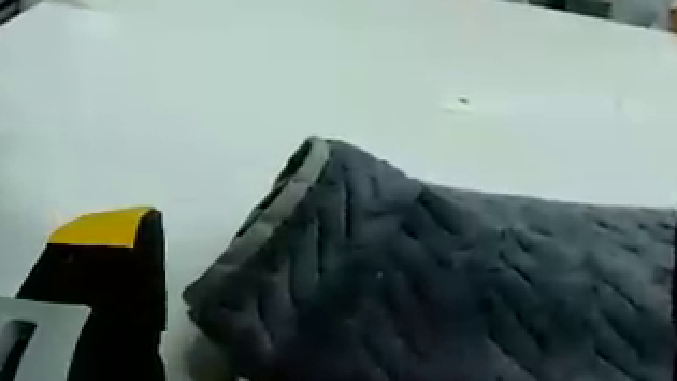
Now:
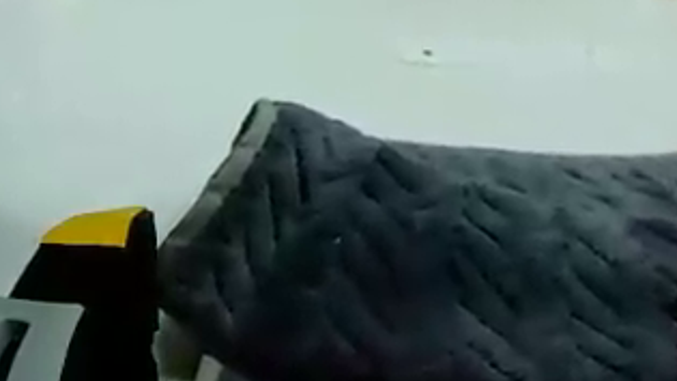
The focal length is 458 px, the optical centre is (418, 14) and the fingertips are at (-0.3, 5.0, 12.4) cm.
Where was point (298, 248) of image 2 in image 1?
[341, 280]
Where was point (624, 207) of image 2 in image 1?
[650, 256]
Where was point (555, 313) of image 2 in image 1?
[582, 352]
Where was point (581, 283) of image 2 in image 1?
[609, 325]
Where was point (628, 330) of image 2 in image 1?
[649, 371]
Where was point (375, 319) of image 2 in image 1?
[408, 350]
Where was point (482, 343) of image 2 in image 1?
[511, 378]
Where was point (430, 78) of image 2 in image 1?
[466, 125]
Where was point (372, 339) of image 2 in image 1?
[406, 369]
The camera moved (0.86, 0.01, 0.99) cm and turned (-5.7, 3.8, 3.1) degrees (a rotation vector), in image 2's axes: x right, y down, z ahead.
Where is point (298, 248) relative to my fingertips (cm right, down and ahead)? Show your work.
Match in image 1: (341, 280)
Lens distortion: too large to triangulate
Estimated depth ~ 15.5 cm
Right of the camera ~ -4.6 cm
Down from the camera ~ 9.0 cm
Offset = (right, down, depth) - fingertips = (-4.6, 9.0, 15.5) - (-0.3, 5.0, 12.4) = (-4.3, 4.0, 3.1) cm
Would closing now pinch that exact spot? no
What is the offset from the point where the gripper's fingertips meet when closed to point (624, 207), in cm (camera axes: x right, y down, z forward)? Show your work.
Match in image 1: (650, 256)
Lens distortion: too large to triangulate
Estimated depth ~ 22.7 cm
Right of the camera ~ 11.8 cm
Down from the camera ~ 11.1 cm
Offset = (right, down, depth) - fingertips = (11.8, 11.1, 22.7) - (-0.3, 5.0, 12.4) = (12.1, 6.1, 10.3) cm
Would closing now pinch that exact spot? no
